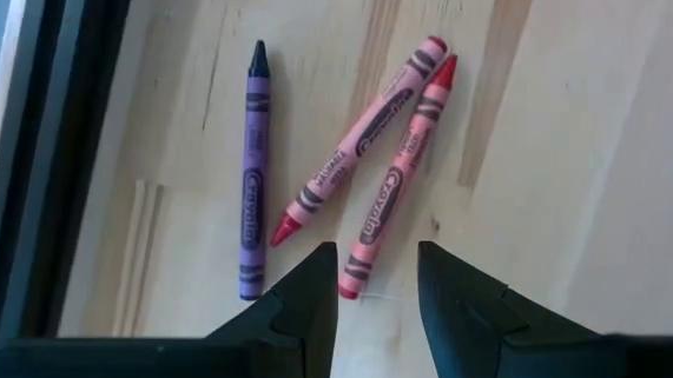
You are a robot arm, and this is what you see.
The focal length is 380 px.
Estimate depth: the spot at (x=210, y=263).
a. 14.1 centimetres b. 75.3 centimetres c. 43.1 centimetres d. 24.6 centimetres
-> a.
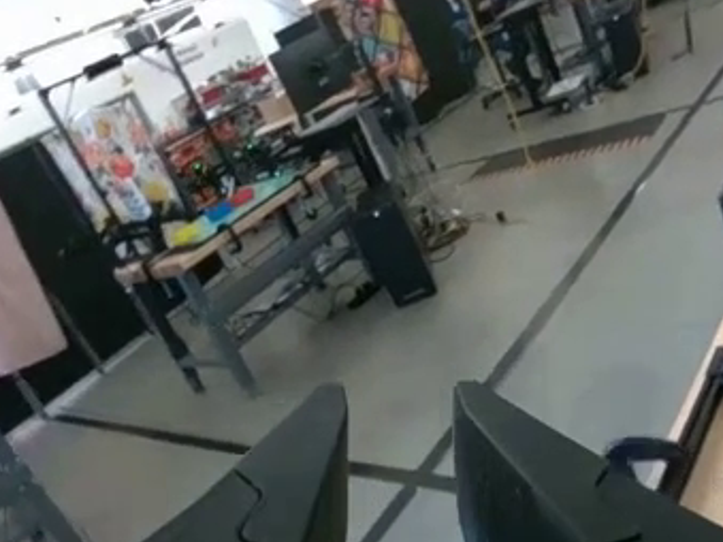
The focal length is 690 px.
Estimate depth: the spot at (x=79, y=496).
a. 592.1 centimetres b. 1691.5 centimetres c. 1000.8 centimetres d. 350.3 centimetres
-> d.
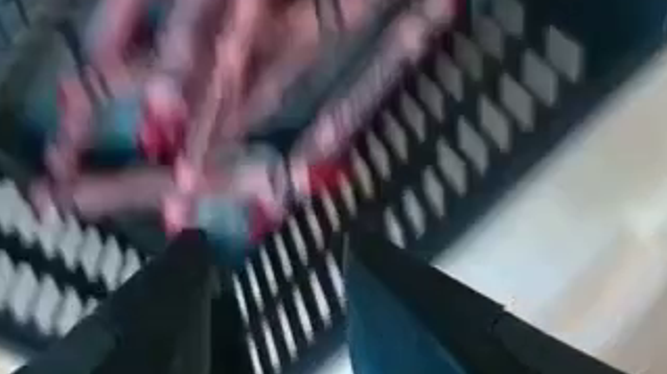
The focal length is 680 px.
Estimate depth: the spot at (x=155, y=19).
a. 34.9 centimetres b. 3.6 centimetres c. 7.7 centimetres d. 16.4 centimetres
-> d.
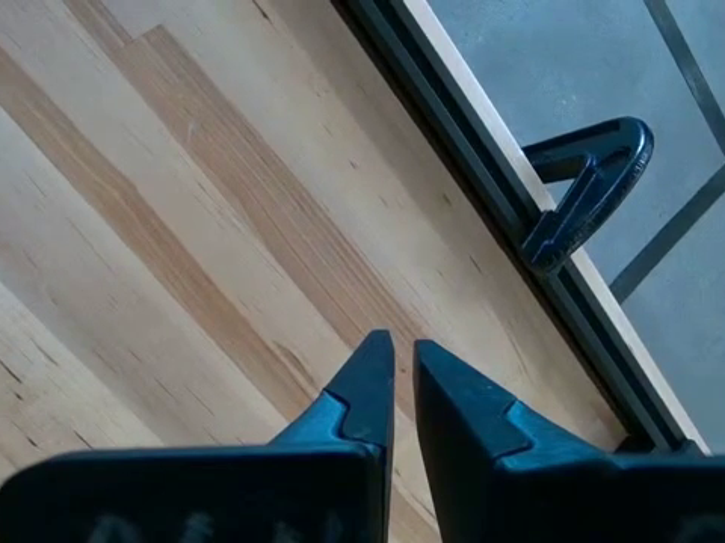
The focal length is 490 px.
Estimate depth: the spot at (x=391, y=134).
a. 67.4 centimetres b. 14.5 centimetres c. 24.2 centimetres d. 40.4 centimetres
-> c.
